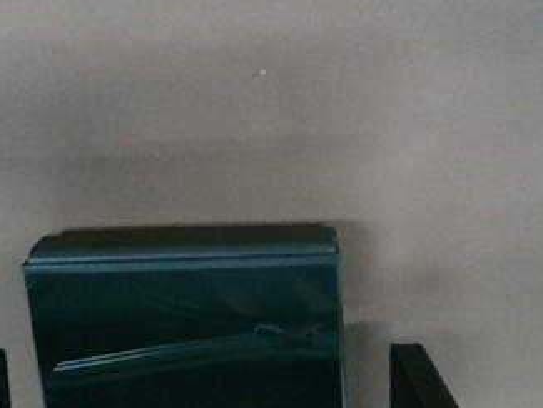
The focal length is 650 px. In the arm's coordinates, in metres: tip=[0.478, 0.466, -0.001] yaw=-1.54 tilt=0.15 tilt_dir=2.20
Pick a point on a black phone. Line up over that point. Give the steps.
Black phone: pixel (189, 355)
Where the gripper would land: (200, 358)
Offset right in the image ≈ 0.002 m
Offset up in the image ≈ 0.015 m
Image right, in the arm's axes = (cos(yaw), sin(yaw)) = (cos(-1.54), sin(-1.54)) = (0.031, -1.000)
Image up, in the arm's axes = (-sin(yaw), cos(yaw)) = (1.000, 0.031)
Move = offset right × image right + offset up × image up = 0.002 × (0.031, -1.000) + 0.015 × (1.000, 0.031) = (0.015, -0.002) m
Goal = tip + move = (0.478, 0.466) + (0.015, -0.002) = (0.493, 0.464) m
Length of the move = √(0.015² + (-0.002)²) = 0.015 m
Lined up before the move (within 0.02 m)? 0.015 < 0.02, so yes
